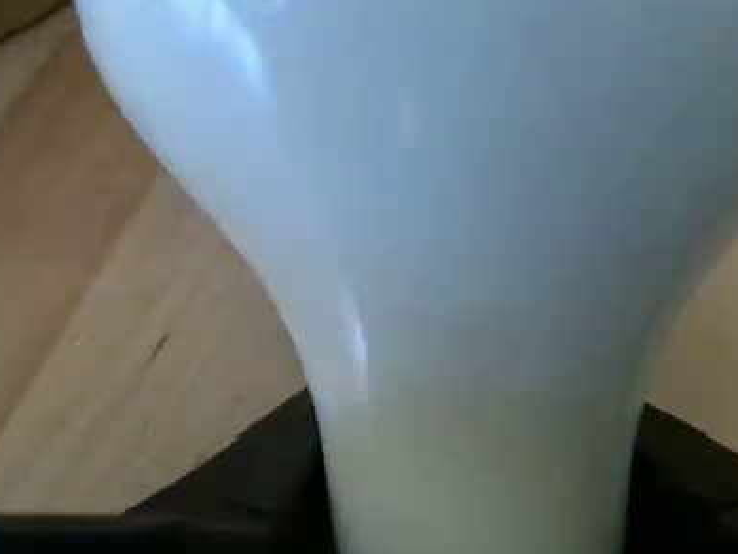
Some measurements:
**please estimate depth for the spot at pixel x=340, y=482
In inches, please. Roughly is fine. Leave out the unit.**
3

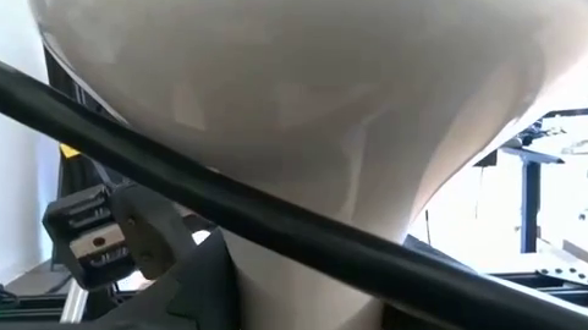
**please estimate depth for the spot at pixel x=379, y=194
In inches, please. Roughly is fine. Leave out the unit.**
3

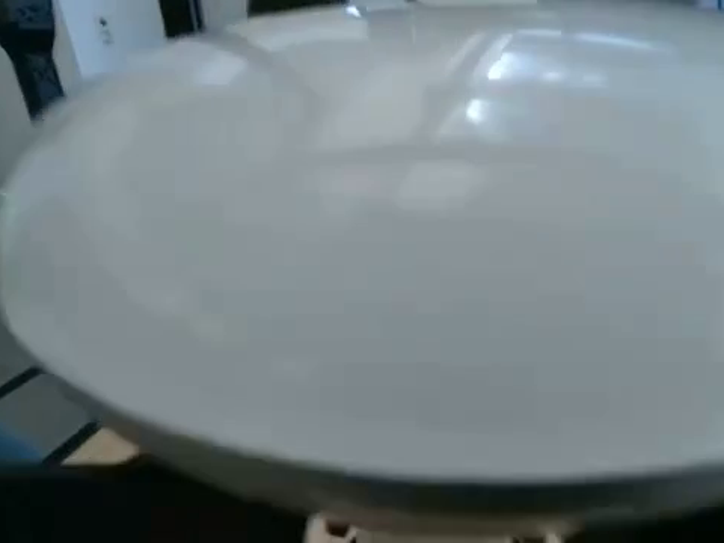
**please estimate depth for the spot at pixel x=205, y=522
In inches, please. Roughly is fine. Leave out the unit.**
2

